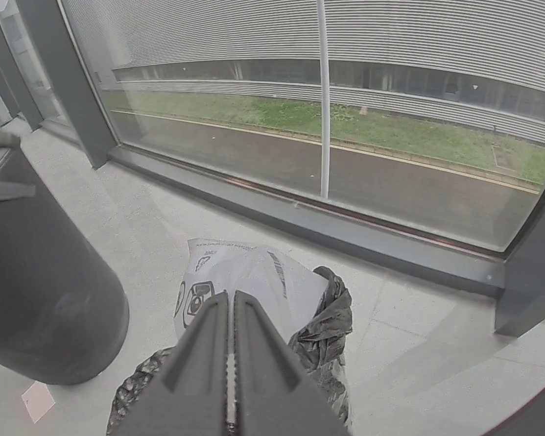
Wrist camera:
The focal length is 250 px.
What distance is point (205, 91) from the camera at?
It's roughly 56.5 centimeters from the lens.
What distance is point (307, 66) from the camera at?
It's roughly 41.3 centimeters from the lens.
What distance is point (257, 116) from the camera at?
It's roughly 55.3 centimeters from the lens.
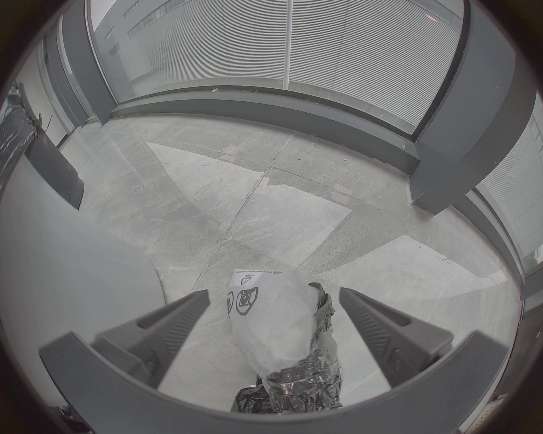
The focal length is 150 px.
What distance is point (249, 191) from the camera at?
It's roughly 20.6 centimeters from the lens.
What distance is point (311, 315) from the camera at?
It's roughly 8.1 centimeters from the lens.
What distance is point (345, 134) from the camera at?
It's roughly 23.4 centimeters from the lens.
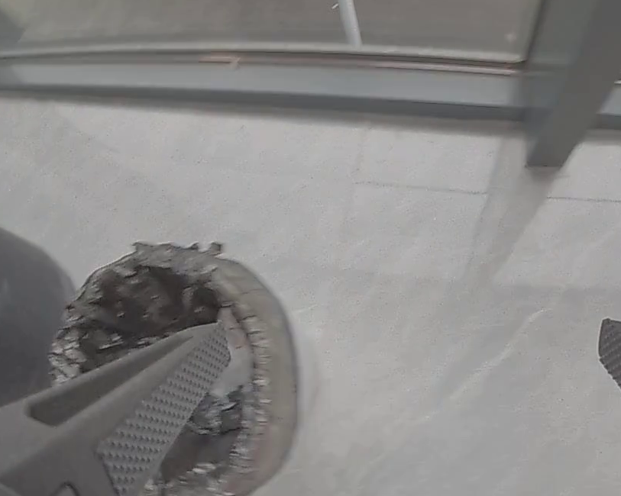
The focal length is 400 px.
What distance is point (547, 134) from the camera at?
It's roughly 43.1 centimeters from the lens.
What distance is point (339, 413) from the camera at?
It's roughly 53.6 centimeters from the lens.
What distance is point (354, 429) from the camera at?
It's roughly 52.5 centimeters from the lens.
